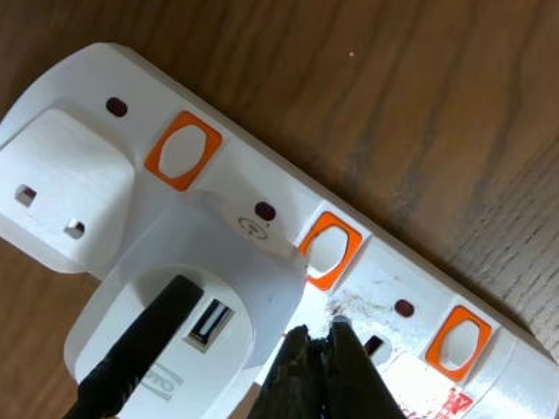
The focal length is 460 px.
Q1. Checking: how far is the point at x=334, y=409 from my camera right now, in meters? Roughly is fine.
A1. About 0.06 m.

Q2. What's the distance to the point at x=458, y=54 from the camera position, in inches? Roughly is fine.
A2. About 6 in.

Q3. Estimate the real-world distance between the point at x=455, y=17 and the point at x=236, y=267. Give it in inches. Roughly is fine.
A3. About 4 in.

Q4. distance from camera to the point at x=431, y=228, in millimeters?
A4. About 168 mm.

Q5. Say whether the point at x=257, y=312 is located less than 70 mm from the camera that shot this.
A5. Nope.

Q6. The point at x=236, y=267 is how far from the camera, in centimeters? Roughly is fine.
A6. About 12 cm.

